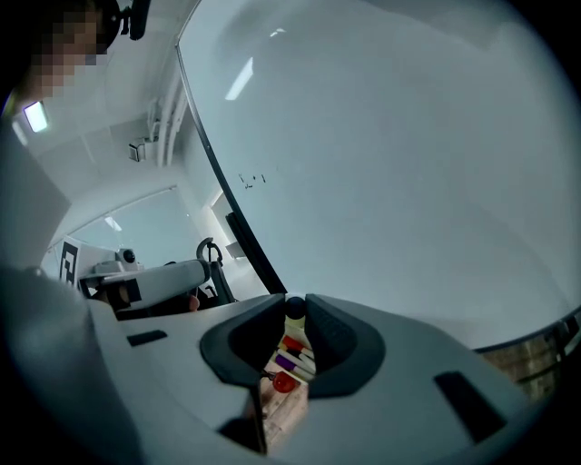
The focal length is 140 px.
Q: Kindly provide the distance between the spot at 297,129 and the spot at 178,135. Report lengths in inches.
A: 121.7
Q: Give the depth of the spot at 415,174 relative to the camera. Report lengths in inches.
A: 2.9
Q: Judge whether the spot at 362,293 lies more than 4 inches away from the camera.
A: yes
Q: how far is the spot at 207,183 from the spot at 290,291 in real life
Report lengths in inches.
A: 84.1
Q: Please estimate how far the spot at 362,293 lies from the spot at 168,257. Report lengths in inches.
A: 101.5
